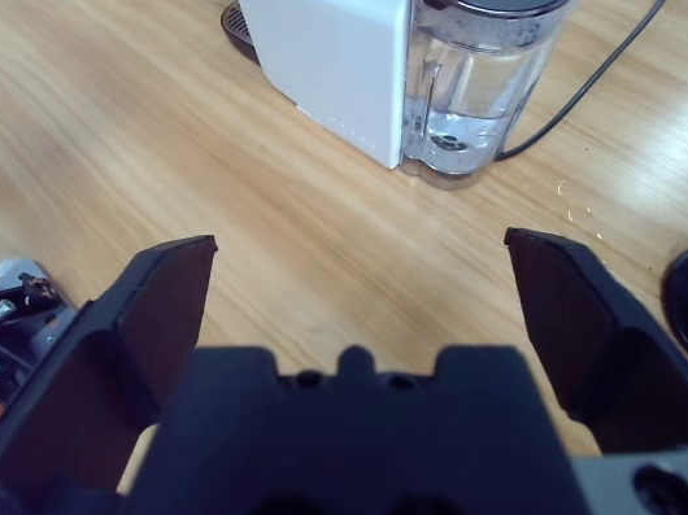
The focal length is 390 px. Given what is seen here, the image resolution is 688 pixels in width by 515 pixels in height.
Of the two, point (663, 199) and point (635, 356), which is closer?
point (635, 356)

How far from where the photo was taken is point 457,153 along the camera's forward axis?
0.989 feet

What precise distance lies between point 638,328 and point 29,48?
2.106 ft

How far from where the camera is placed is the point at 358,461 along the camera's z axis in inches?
1.73

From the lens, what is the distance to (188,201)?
1.173ft

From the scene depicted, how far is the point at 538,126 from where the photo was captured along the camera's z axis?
1.169 ft

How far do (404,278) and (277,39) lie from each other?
227mm

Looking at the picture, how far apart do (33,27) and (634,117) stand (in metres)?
0.689

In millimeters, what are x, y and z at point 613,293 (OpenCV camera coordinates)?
(56, 8, 78)

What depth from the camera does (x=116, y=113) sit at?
40.8cm

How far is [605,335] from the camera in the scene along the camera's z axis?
73 millimetres

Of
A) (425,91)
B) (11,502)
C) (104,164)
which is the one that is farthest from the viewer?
(104,164)

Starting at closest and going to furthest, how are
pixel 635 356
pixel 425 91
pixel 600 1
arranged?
pixel 635 356 < pixel 425 91 < pixel 600 1

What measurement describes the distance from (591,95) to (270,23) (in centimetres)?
30.5

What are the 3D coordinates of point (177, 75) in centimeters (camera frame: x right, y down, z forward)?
(-18.1, -19.7, 42.2)

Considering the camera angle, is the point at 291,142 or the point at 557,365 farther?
the point at 291,142

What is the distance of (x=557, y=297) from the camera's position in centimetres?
9.2

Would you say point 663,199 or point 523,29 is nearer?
point 523,29

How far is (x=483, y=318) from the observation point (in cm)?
29.3

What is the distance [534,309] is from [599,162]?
30.8cm

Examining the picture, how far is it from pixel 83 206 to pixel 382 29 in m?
0.312

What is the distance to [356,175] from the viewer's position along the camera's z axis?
1.160 ft

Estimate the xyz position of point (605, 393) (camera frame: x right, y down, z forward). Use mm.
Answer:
(54, 28, 78)
